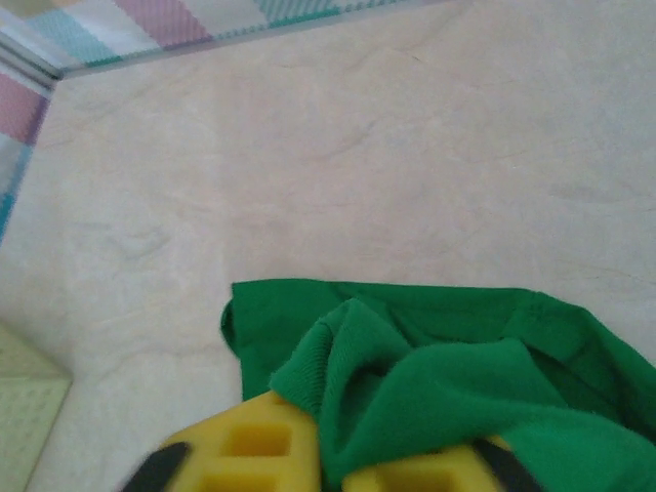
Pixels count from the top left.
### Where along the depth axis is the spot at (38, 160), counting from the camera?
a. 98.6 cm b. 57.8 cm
b

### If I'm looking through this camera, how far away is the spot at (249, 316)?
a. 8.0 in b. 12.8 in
b

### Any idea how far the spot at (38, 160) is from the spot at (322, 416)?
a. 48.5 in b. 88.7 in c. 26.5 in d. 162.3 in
c

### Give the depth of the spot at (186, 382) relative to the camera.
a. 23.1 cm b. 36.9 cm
b

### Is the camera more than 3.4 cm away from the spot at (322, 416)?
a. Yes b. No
a

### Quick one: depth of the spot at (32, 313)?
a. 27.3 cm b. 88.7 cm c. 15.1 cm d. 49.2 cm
d

